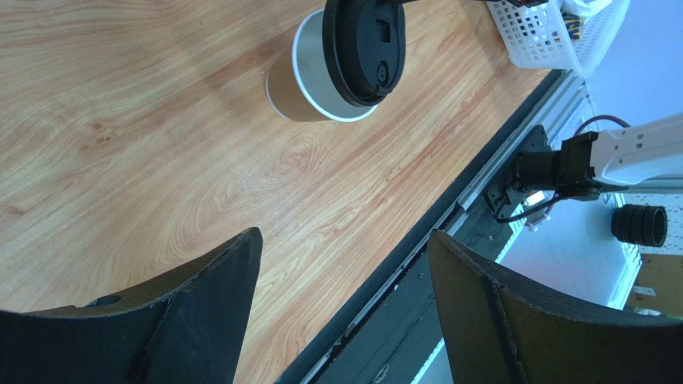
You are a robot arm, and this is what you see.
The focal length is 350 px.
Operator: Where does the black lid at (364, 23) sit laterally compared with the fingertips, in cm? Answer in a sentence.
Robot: The lateral offset of the black lid from the gripper fingertips is 1.1 cm to the right.
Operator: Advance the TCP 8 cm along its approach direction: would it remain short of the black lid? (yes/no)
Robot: yes
